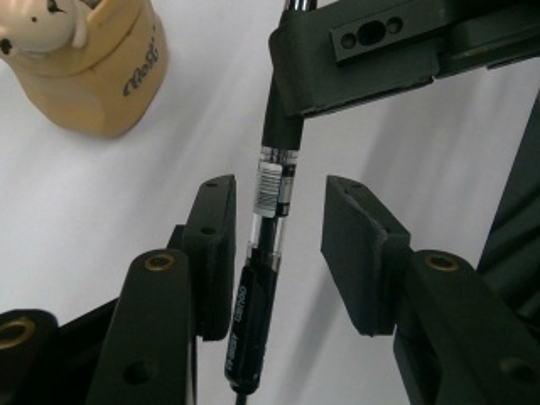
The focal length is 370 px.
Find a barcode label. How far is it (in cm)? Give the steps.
Pixel: (270, 171)
Endpoints: (266, 216), (271, 164)
Size in pixels = sqrt((271 - 266)^2 + (216 - 164)^2) = 52 px
True size ≈ 1.6 cm
Depth = focal length * true size / size in pixels = 370 * 1.6 / 52 = 11.4 cm
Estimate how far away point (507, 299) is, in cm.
23.3
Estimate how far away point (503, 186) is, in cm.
21.0
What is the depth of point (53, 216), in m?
0.206
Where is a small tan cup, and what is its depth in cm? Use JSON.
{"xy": [91, 85], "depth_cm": 16.8}
